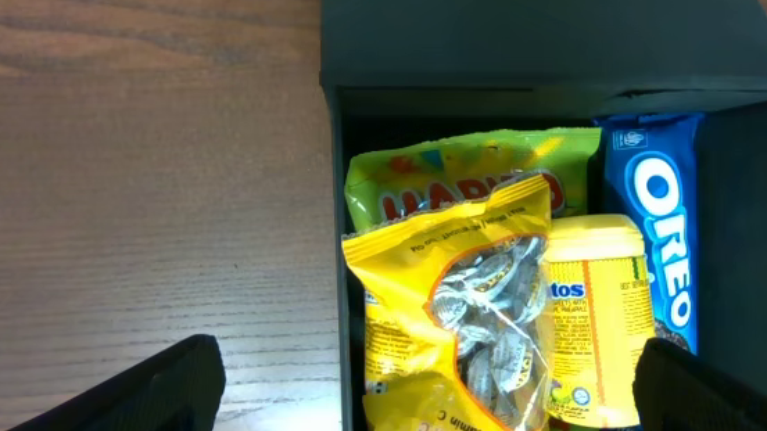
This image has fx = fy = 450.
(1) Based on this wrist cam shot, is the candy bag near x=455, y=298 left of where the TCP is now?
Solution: no
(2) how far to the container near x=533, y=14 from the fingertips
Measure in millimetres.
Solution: 140 mm
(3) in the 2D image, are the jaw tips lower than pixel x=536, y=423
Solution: no
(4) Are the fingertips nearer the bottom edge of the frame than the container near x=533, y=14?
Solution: yes
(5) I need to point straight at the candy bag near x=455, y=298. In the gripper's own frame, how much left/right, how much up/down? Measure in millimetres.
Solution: right by 11 mm, down by 22 mm
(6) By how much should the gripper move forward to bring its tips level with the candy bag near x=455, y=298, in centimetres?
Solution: 4.9 cm
